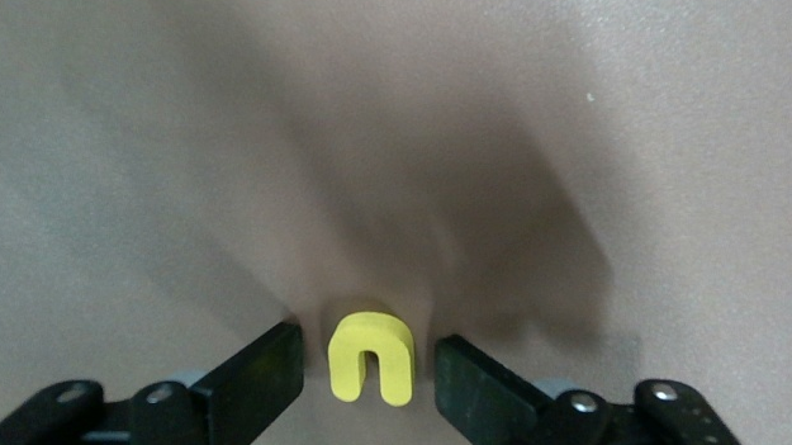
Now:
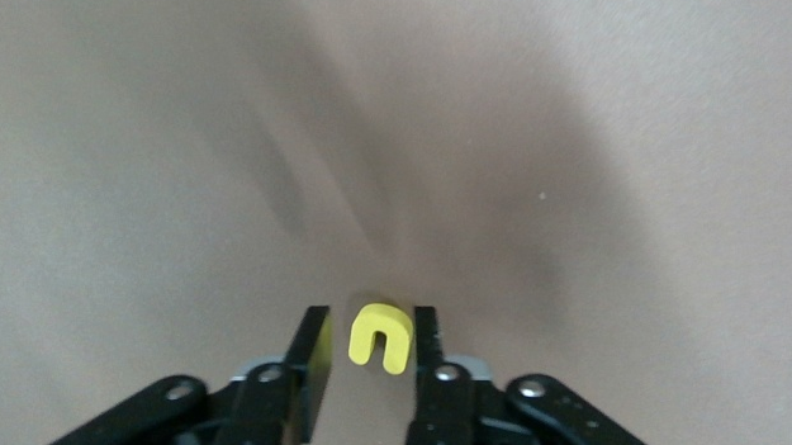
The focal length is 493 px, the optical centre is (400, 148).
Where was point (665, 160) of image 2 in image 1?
[780, 41]
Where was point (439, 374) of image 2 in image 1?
on the gripper
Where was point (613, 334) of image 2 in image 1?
[676, 300]
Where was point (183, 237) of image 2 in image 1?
[59, 163]
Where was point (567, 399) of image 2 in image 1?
on the gripper
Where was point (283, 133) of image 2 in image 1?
[205, 2]
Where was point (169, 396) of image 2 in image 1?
on the gripper
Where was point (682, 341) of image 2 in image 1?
[773, 311]
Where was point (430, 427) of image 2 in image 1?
on the gripper
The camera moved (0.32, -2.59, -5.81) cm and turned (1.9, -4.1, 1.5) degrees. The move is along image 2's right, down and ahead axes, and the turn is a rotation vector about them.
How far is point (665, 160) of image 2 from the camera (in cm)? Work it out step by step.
Match in image 1: (780, 41)
Lens distortion: small
With the camera's turn undone = (780, 41) rotated by (-1.9, 4.1, -1.5) degrees = (834, 41)
Disparity in x = 834 - 665 = 169 px
Pixels from centre = 834 - 400 = 434 px
Depth = (focal length · move right - pixels from centre · move ahead) / disparity = (493 · 0.32 - 434 · (-5.81)) / 169 = (157.76 - (-2521.54)) / 169 = 2679.3 / 169 = 15.9 cm
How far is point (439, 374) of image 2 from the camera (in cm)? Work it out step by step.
Match in image 1: it moves with the camera, so can't triangulate
Depth ≈ 11.6 cm
